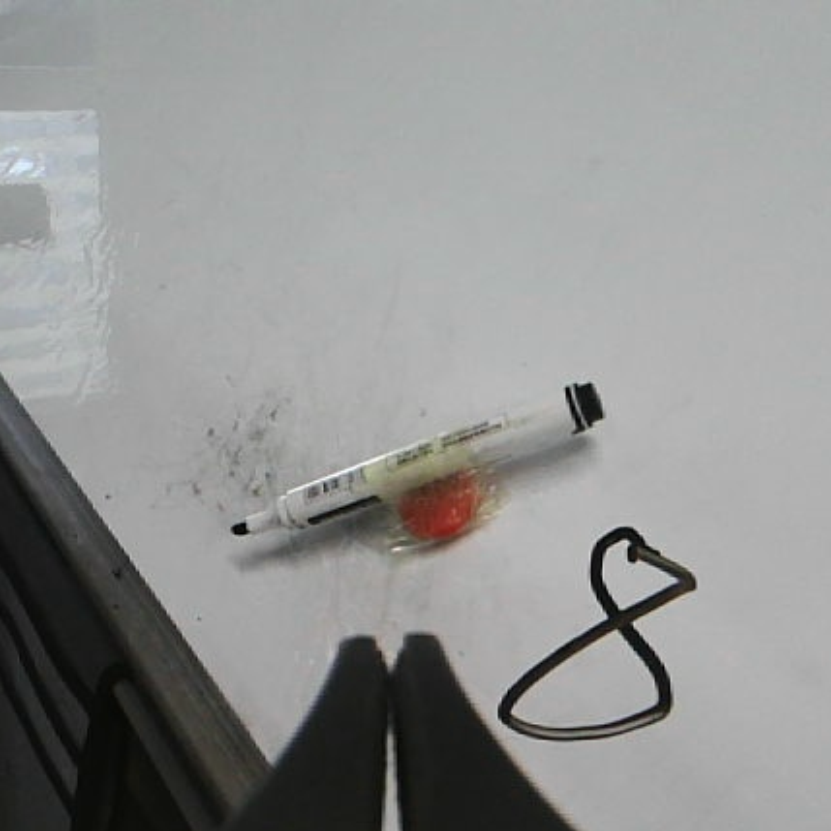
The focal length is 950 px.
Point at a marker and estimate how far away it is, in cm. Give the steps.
Pixel: (535, 427)
Endpoints: (239, 534), (599, 401)
Size in the image = sqrt((599 - 239)**2 + (534 - 401)**2) = 384 px
Real size ~ 13.6 cm
Distance from the camera = focal length * real size / size in the image = 950 * 13.6 / 384 = 33.6 cm
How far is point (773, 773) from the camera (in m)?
0.237
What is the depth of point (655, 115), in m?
0.367
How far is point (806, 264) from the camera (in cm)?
30.4
